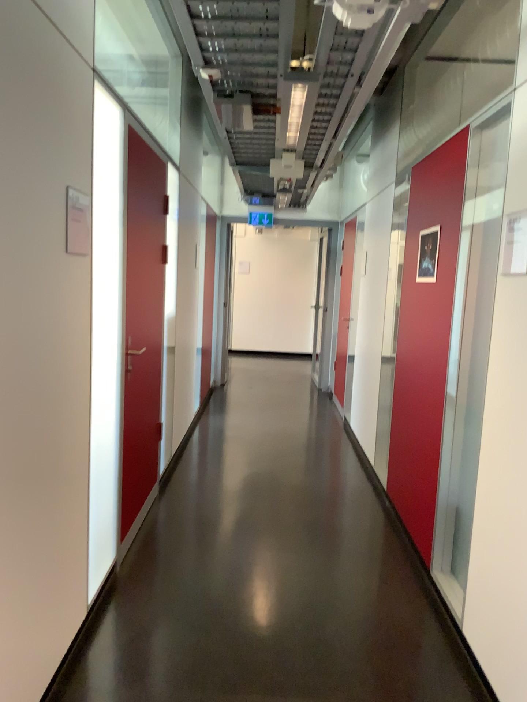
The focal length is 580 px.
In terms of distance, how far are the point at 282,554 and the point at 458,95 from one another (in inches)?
126

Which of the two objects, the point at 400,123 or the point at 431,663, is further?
the point at 400,123

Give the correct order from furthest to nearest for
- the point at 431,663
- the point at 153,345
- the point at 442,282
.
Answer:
1. the point at 153,345
2. the point at 442,282
3. the point at 431,663

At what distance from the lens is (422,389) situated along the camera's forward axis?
3.11 meters

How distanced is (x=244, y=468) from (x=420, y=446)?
166 cm

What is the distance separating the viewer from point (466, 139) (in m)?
2.76

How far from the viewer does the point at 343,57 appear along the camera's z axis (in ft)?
7.32

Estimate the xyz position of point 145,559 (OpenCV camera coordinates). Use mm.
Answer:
(-609, 1077, 2979)

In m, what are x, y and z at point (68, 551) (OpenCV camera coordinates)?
(-0.70, 0.73, 2.09)

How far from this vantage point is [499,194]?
2229mm

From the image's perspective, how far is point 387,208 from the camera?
4480 mm

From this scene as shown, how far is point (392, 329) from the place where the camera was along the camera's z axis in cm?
389

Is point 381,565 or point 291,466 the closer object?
point 381,565

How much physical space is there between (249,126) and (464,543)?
7.91 ft

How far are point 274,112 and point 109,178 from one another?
1.12 metres

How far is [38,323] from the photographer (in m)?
1.70

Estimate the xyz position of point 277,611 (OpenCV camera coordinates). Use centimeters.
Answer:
(5, 115, 254)

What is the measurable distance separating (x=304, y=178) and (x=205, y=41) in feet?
8.58

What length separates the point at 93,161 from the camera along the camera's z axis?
2.14 meters

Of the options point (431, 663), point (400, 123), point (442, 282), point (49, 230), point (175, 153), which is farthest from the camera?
point (175, 153)

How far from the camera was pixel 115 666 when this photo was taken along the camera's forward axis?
2.14m

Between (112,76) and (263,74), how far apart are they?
66.1 inches

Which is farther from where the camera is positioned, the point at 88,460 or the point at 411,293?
the point at 411,293
